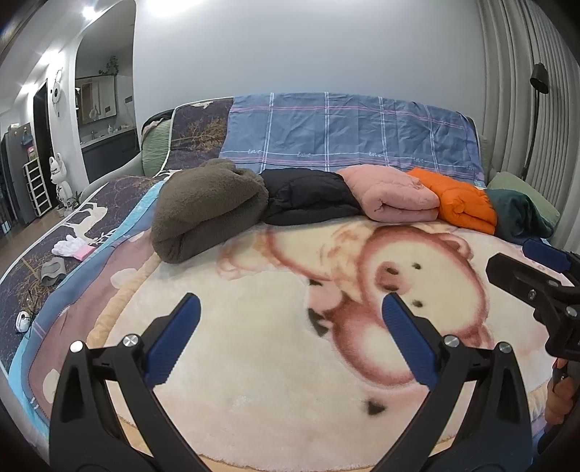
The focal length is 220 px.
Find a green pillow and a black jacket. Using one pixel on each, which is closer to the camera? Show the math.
Green pillow: pixel (156, 143), depth ≈ 118.2 cm
Black jacket: pixel (301, 195), depth ≈ 46.6 cm
Comparison: 46.6 < 118.2
Closer to the camera: black jacket
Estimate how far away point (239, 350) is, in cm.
24.0
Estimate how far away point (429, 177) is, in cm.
54.8
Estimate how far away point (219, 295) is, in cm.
32.1
